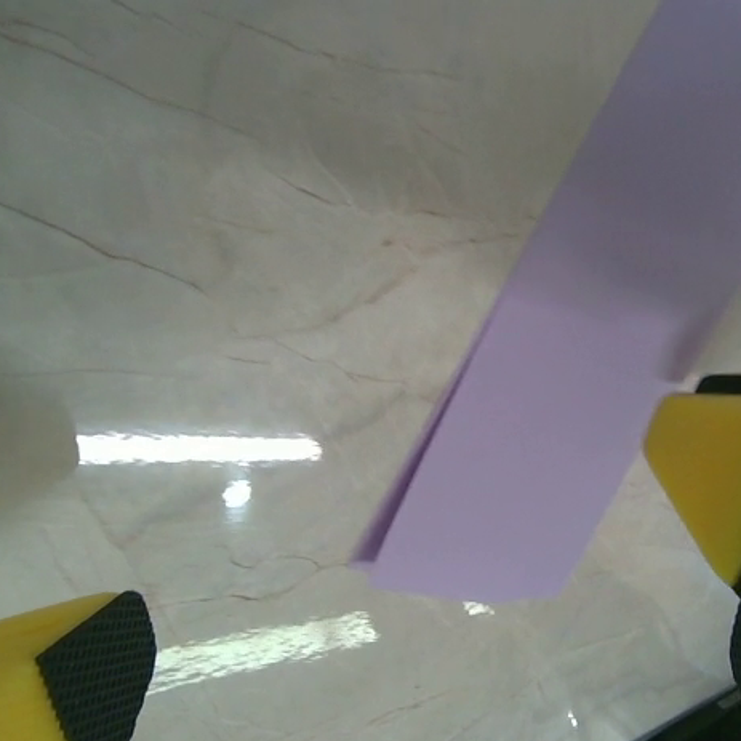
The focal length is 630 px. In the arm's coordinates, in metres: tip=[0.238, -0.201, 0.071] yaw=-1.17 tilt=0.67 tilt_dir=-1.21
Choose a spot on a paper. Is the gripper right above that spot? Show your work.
Paper: at (604, 352)
Going straight down, the gripper lands at: (272, 459)
Offset right in the image ≈ 0.106 m
Offset up in the image ≈ -0.005 m (as if seen from straight overhead; perspective puts the point's pixel above the landing spot)
Image right, in the arm's axes = (cos(yaw), sin(yaw)) = (cos(-1.17), sin(-1.17)) = (0.390, -0.921)
Image up, in the arm's axes = (-sin(yaw), cos(yaw)) = (0.921, 0.390)
Move = offset right × image right + offset up × image up = 0.106 × (0.390, -0.921) + (-0.005) × (0.921, 0.390) = (0.037, -0.100) m
Target = tip + move = (0.238, -0.201) + (0.037, -0.100) = (0.275, -0.301) m
Distance to move = √(0.037² + (-0.100)²) = 0.107 m
Lined up (within 0.02 m)? 0.107 ≥ 0.02, so no
